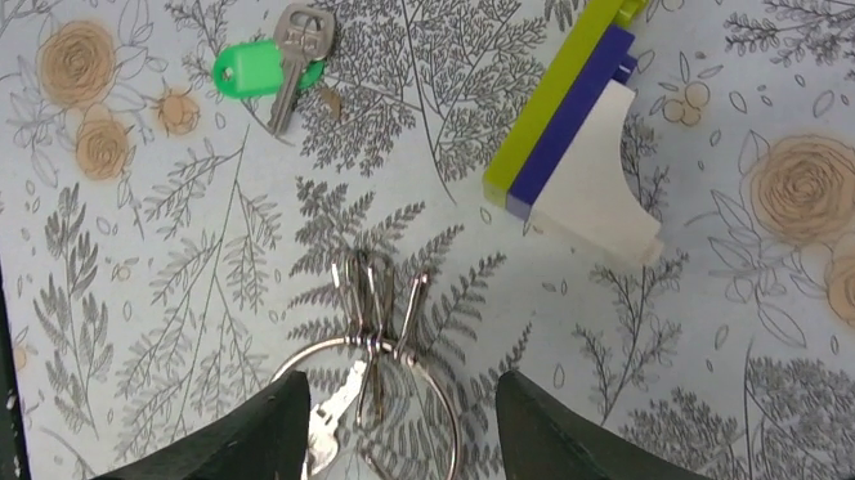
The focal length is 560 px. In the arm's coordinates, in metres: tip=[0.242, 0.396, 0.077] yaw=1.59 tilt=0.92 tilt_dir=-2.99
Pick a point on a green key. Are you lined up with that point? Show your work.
Green key: pixel (249, 76)
Going straight down, the gripper lands at: (434, 366)
Error right in the image: about -0.077 m
Error up in the image: about 0.120 m
Image right, in the arm's axes = (cos(yaw), sin(yaw)) = (cos(1.59), sin(1.59)) = (-0.019, 1.000)
Image up, in the arm's axes = (-sin(yaw), cos(yaw)) = (-1.000, -0.019)
Move = error right * image right + error up * image up = -0.077 * (-0.019, 1.000) + 0.120 * (-1.000, -0.019) = (-0.119, -0.079) m
Goal = tip + move = (0.242, 0.396) + (-0.119, -0.079) = (0.123, 0.317) m
Distance to move = sqrt((-0.119)^2 + (-0.079)^2) = 0.143 m
Lined up (within 0.02 m)? 0.143 >= 0.02, so no
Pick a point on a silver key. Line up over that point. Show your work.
Silver key: pixel (305, 23)
Going straight down, the gripper lands at: (434, 366)
Error right in the image: about -0.052 m
Error up in the image: about 0.141 m
Image right, in the arm's axes = (cos(yaw), sin(yaw)) = (cos(1.59), sin(1.59)) = (-0.019, 1.000)
Image up, in the arm's axes = (-sin(yaw), cos(yaw)) = (-1.000, -0.019)
Move = error right * image right + error up * image up = -0.052 * (-0.019, 1.000) + 0.141 * (-1.000, -0.019) = (-0.140, -0.055) m
Goal = tip + move = (0.242, 0.396) + (-0.140, -0.055) = (0.102, 0.341) m
Distance to move = sqrt((-0.140)^2 + (-0.055)^2) = 0.150 m
Lined up already (within 0.02 m)? 0.150 >= 0.02, so no
